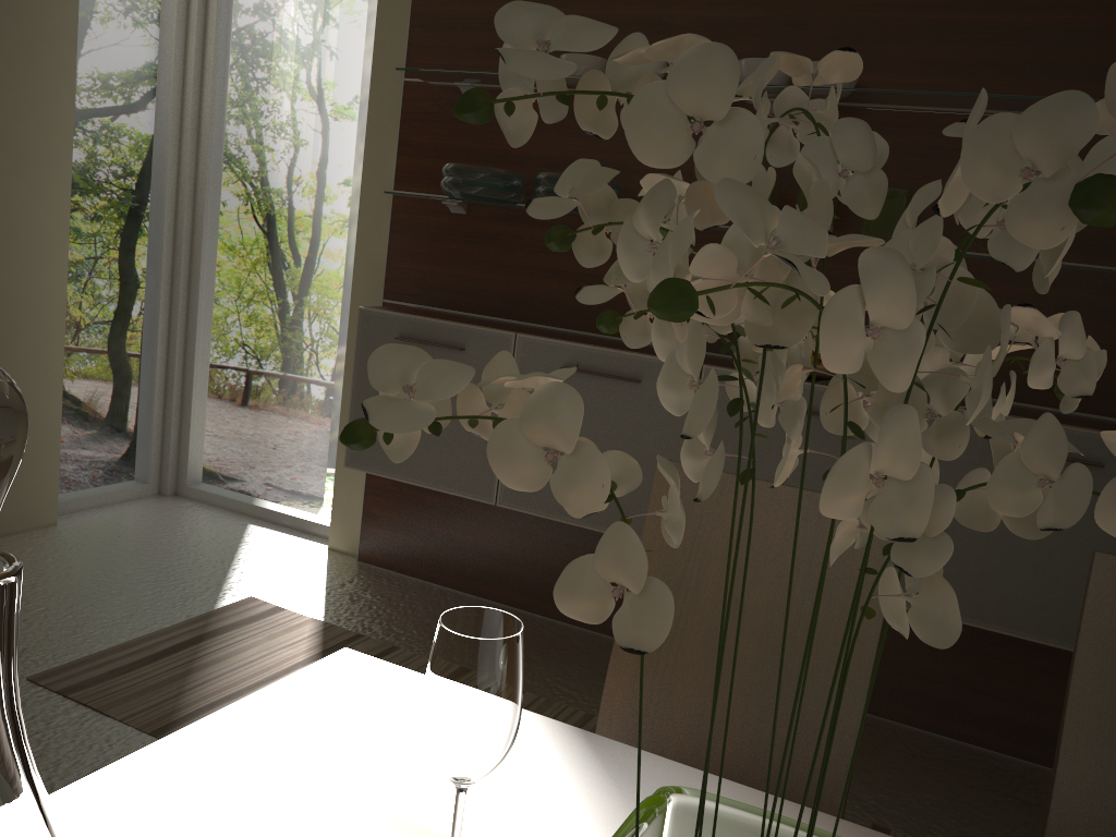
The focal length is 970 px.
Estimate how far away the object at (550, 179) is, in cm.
311.9
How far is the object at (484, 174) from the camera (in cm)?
325.6
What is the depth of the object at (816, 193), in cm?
279.7
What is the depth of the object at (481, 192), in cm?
326.3
